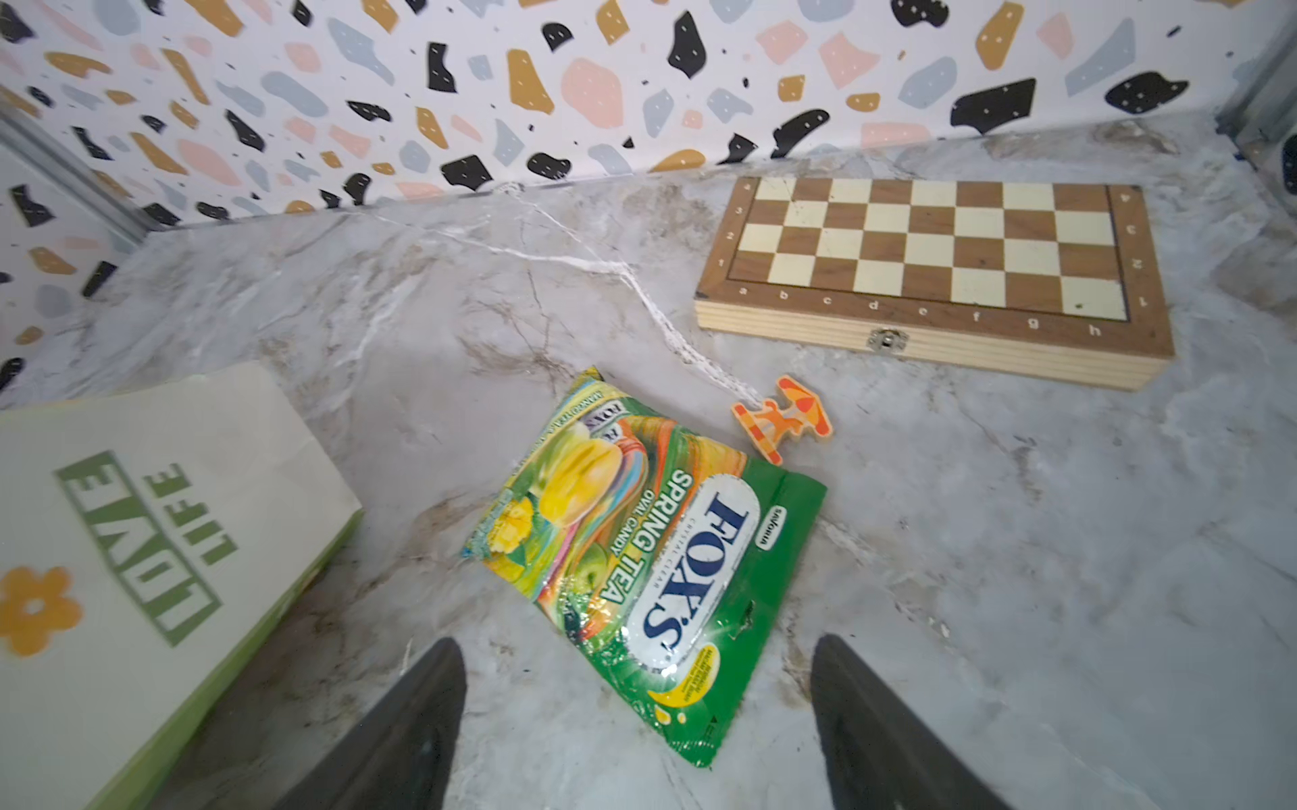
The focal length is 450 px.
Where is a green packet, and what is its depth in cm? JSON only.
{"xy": [646, 530], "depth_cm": 23.2}
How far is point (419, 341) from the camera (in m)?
0.385
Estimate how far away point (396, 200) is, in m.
0.526
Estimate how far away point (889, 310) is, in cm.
26.1
